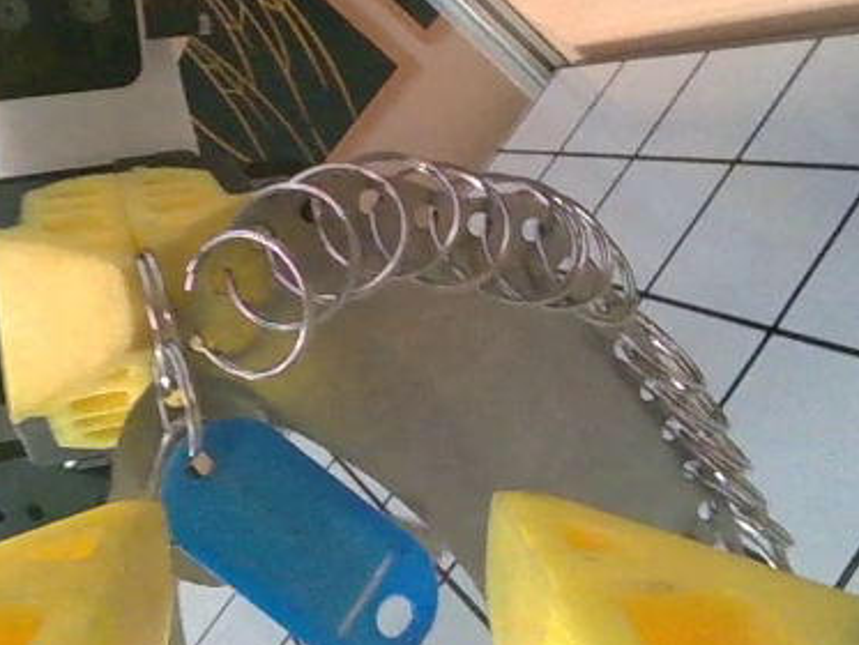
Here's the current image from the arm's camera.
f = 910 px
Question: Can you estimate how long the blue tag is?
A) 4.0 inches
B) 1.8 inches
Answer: B

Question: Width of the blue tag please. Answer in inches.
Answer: 0.8 inches.

